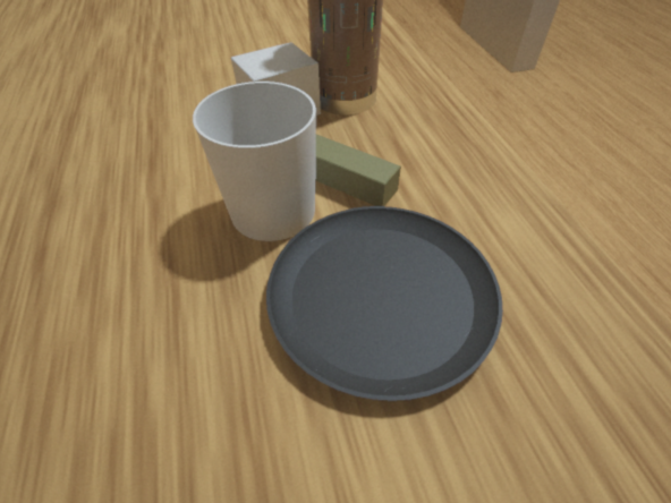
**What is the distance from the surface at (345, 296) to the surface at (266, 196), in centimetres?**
8.3

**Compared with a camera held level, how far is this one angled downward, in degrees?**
49

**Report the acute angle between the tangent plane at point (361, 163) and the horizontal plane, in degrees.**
0

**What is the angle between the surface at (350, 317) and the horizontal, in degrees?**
0

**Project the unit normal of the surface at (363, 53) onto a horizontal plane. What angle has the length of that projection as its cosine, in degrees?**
0

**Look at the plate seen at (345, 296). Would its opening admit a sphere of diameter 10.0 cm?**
yes

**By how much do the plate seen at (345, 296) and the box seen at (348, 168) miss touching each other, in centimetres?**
1.0

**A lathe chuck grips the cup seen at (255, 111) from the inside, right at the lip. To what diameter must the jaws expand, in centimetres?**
7.3

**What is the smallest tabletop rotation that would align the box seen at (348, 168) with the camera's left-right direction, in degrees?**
33

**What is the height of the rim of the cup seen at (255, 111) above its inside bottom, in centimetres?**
8.2

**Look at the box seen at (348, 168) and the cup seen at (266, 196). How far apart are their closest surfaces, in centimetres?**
1.3

